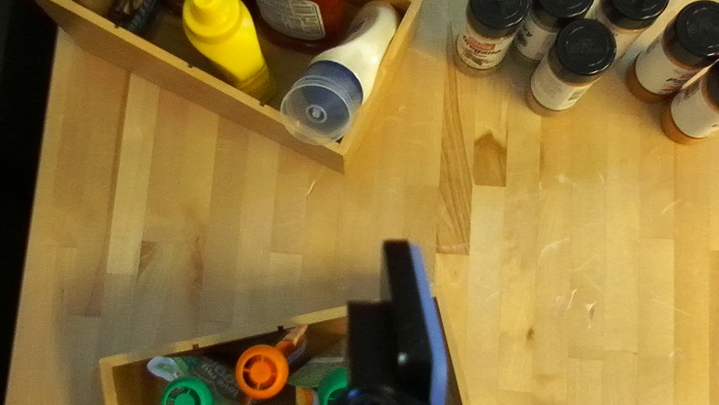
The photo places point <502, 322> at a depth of twenty-five inches.
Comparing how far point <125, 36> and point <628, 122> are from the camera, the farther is point <628, 122>.
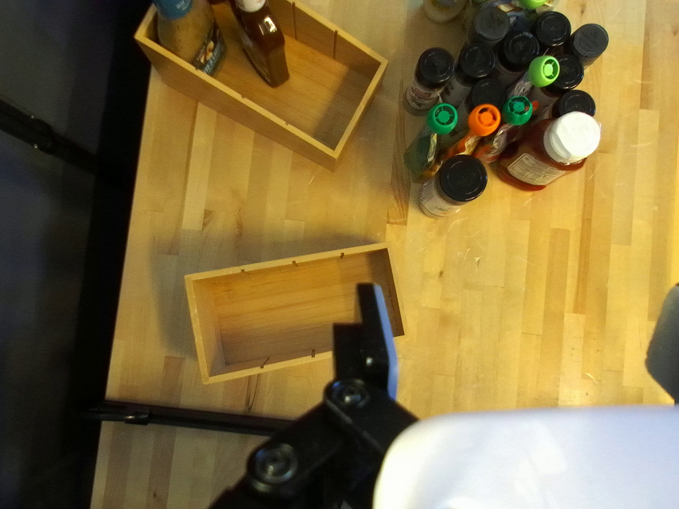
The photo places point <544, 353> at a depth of twenty-seven inches.
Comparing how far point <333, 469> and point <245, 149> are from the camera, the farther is point <245, 149>.
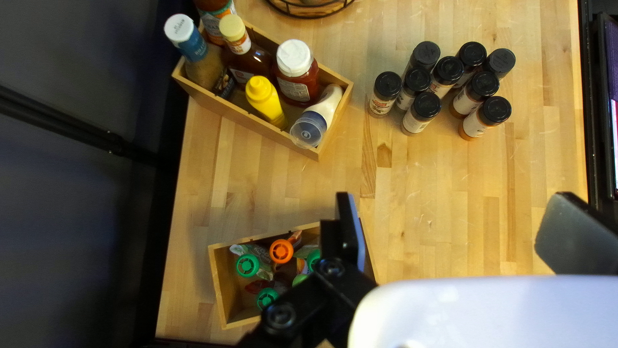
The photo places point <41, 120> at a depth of twenty-one inches.
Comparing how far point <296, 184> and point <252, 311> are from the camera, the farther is point <296, 184>.
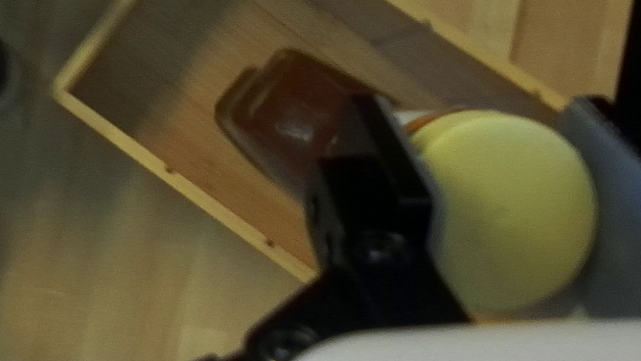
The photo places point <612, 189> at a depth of six inches.
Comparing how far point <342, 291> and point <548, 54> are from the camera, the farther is point <548, 54>.
